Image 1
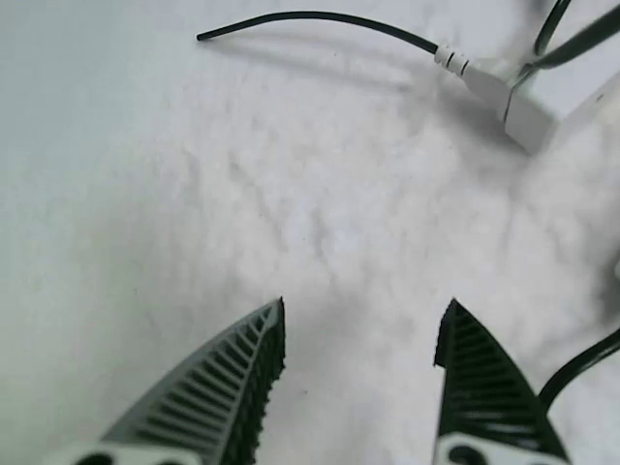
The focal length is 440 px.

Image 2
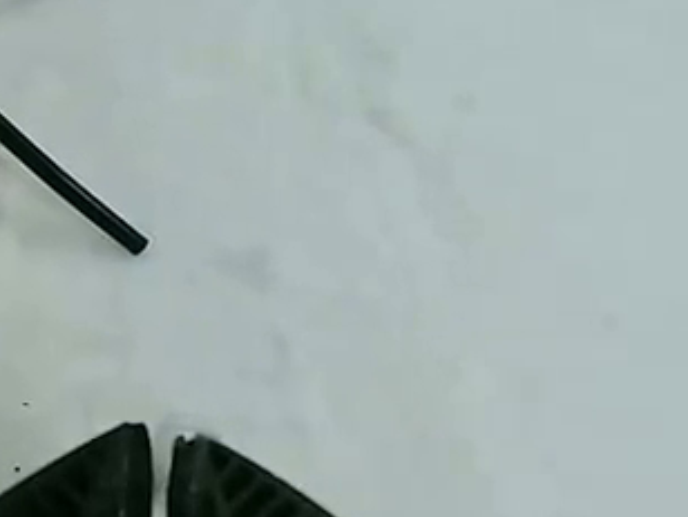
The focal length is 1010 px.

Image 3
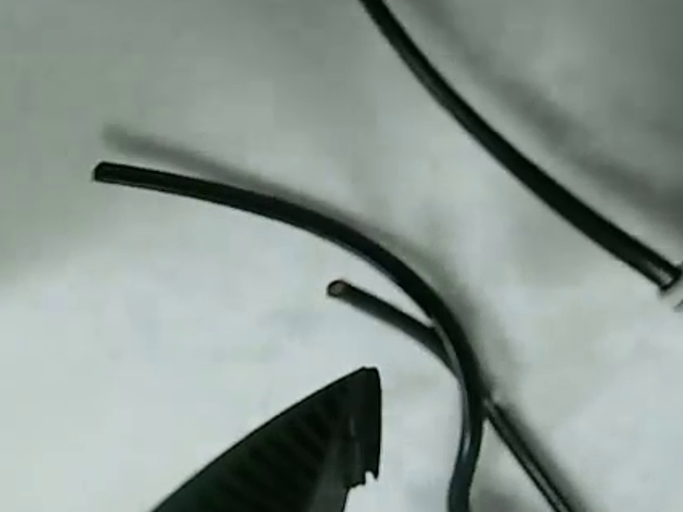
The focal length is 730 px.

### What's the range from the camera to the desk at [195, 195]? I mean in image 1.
182 mm

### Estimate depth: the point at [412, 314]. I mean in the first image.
153 mm

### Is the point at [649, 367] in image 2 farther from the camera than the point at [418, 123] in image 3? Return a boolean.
true

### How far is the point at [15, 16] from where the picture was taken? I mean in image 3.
141 mm

